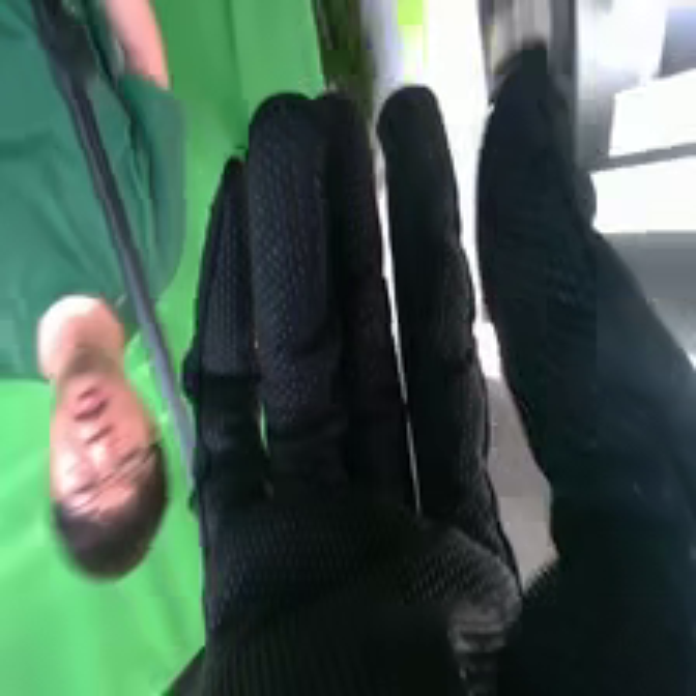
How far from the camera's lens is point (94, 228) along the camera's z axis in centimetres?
65.2

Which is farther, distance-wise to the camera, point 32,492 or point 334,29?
point 334,29

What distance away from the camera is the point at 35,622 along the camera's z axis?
41.25 inches

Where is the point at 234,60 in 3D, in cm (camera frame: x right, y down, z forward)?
(-40.3, -55.2, 120.1)

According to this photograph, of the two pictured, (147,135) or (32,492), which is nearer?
(147,135)

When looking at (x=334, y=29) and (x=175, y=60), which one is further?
(x=334, y=29)

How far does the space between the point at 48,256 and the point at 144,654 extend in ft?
3.094

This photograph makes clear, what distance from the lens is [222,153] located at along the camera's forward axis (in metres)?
1.196

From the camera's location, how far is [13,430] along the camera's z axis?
3.309ft

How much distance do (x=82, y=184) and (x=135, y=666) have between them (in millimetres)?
1016

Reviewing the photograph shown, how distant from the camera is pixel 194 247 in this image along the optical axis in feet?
3.789

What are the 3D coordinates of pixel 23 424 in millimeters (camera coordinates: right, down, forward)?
(-962, 130, 1020)

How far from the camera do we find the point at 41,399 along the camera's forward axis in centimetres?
104.3

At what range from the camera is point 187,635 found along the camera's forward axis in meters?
1.305

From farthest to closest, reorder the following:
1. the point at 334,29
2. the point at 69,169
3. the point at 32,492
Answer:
1. the point at 334,29
2. the point at 32,492
3. the point at 69,169

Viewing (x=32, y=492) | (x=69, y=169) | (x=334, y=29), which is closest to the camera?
(x=69, y=169)

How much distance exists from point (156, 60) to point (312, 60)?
0.689m

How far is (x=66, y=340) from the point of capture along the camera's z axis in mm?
634

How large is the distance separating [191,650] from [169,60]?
3.846 feet

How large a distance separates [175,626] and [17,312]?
0.909m

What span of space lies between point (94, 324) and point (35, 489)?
2.121 feet

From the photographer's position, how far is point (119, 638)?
3.871ft

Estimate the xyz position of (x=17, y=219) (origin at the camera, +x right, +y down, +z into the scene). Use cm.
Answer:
(-57.2, -12.2, 59.6)
